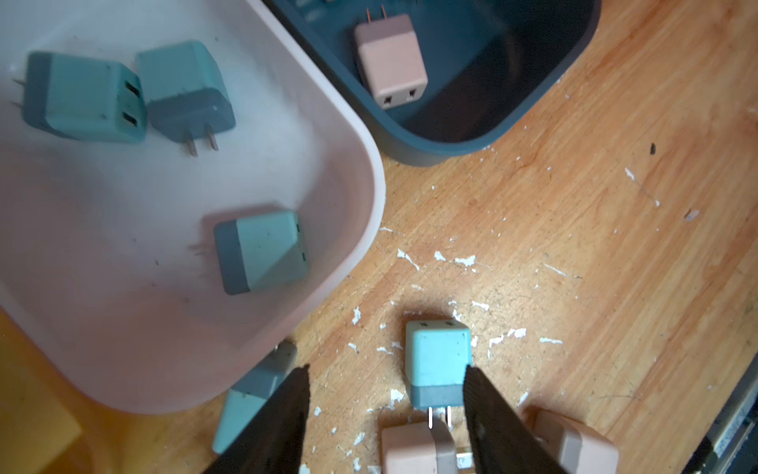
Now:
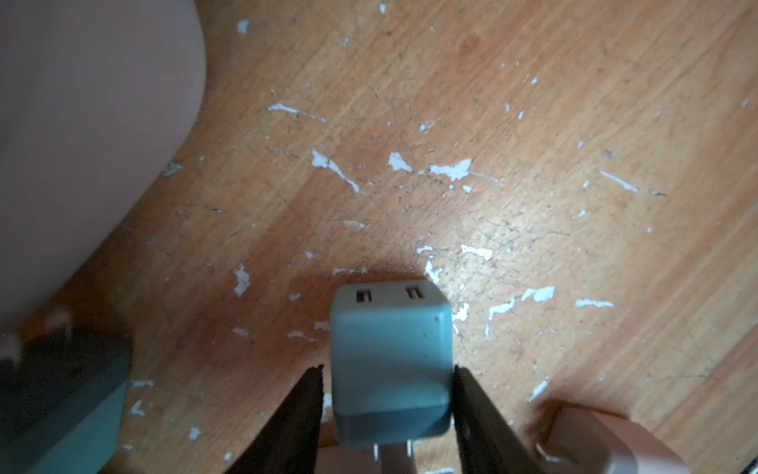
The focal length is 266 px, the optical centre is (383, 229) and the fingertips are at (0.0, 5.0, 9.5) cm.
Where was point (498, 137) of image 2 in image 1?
[488, 245]
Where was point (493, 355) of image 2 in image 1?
[493, 370]
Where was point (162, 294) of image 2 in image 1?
[316, 320]
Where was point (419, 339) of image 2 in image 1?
[455, 344]
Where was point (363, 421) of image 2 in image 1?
[426, 390]
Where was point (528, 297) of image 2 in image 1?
[511, 334]
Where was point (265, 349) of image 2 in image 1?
[364, 357]
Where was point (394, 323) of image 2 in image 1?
[442, 336]
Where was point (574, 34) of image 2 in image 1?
[522, 199]
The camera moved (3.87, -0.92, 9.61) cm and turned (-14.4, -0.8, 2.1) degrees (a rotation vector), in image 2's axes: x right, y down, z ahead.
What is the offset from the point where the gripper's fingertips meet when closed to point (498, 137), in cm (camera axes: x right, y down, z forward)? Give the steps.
Match in image 1: (488, 245)
Lens distortion: small, but non-square pixels can throw off triangulation
Depth ≈ 10.3 cm
Right of the camera ≈ 4.4 cm
Down from the camera ≈ -3.3 cm
Offset = (right, down, depth) − fingertips = (4.4, -3.3, 10.3) − (0.0, 5.0, 9.5) = (4.4, -8.3, 0.8) cm
If I closed now, would that point be between the fingertips? no
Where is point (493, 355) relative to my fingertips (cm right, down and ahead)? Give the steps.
Match in image 1: (493, 370)
Lens distortion: small
With the camera's turn undone = (493, 370) rotated by (14.4, 0.8, -2.1) degrees = (491, 290)
Parallax in y = 290 − 355 = -65 px
Pixels from centre = 290 − 229 = 61 px
Depth = (focal length × move down − pixels from centre × move ahead) ÷ parallax = (266 × (-0.92) − 61 × 9.61) ÷ (-65) = (-244.72 − 586.21) ÷ (-65) = -830.93 ÷ (-65) = 12.8 cm
Right of the camera ≈ 5.3 cm
Down from the camera ≈ 5.7 cm
Offset = (right, down, depth) − fingertips = (5.3, 5.7, 12.8) − (0.0, 5.0, 9.5) = (5.3, 0.7, 3.3) cm
If I closed now, would that point be between the fingertips? no
